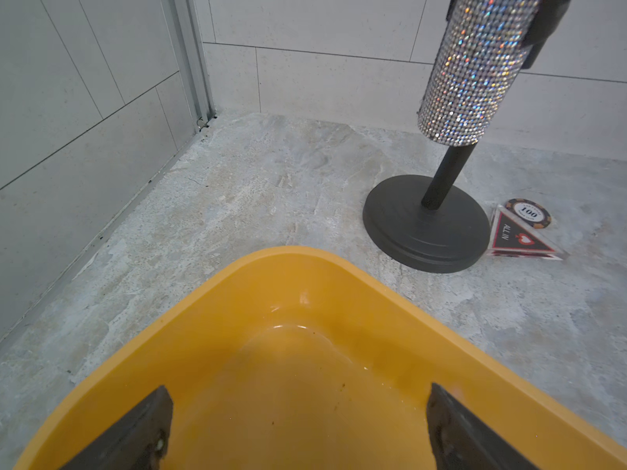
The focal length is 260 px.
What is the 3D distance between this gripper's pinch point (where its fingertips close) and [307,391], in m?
0.071

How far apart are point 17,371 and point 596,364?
374 mm

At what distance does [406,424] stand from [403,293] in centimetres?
8.3

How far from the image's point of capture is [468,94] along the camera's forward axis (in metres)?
0.138

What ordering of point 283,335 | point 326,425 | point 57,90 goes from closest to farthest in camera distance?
point 326,425 < point 283,335 < point 57,90

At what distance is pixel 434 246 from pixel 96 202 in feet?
1.100

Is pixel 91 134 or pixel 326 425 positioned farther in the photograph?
pixel 91 134

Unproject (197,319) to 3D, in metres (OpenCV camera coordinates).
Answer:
(-0.058, 0.039, 0.127)

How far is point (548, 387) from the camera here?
167 mm

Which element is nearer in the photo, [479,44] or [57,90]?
[479,44]

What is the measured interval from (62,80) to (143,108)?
8.9 cm

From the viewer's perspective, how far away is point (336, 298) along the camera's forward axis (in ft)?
0.509

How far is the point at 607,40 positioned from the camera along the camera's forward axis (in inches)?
12.56

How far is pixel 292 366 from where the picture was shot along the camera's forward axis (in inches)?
6.46

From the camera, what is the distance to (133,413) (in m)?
0.075

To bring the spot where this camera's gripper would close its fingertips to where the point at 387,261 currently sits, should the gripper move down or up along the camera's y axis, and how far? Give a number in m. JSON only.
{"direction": "up", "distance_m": 0.032}

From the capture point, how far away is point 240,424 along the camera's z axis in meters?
0.142

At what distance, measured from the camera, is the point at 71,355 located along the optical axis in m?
0.163

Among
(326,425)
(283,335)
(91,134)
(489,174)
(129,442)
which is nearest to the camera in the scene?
(129,442)

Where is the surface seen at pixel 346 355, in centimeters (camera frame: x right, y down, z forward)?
(2.1, 7.4, 16.9)

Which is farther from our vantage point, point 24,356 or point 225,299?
point 24,356

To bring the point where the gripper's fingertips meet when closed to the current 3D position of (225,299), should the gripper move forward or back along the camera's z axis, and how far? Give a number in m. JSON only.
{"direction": "forward", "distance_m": 0.046}

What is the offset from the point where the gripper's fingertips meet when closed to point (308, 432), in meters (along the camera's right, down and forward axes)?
(0.002, 0.049, 0.049)

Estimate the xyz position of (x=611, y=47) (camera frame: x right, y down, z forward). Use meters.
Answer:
(0.337, -0.199, 0.322)

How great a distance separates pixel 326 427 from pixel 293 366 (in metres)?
0.036

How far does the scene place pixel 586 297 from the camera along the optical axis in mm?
212

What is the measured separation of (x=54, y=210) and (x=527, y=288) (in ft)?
1.356
